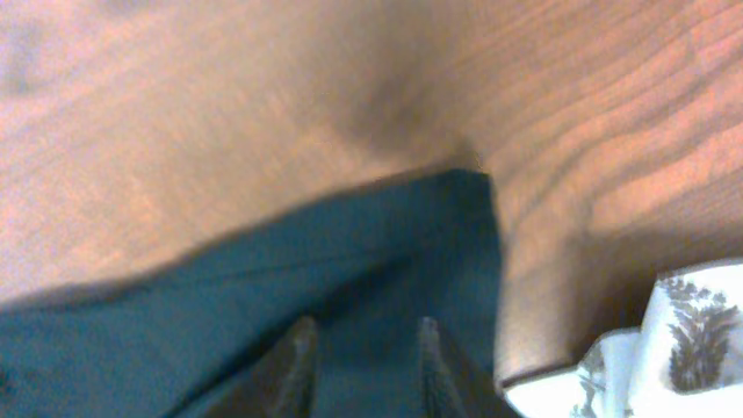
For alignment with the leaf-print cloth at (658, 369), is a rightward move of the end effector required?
Yes
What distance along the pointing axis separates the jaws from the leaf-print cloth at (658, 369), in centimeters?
Approximately 3.4 centimeters
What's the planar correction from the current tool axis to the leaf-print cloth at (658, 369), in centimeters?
Right: 11.2 centimeters and down: 4.5 centimeters
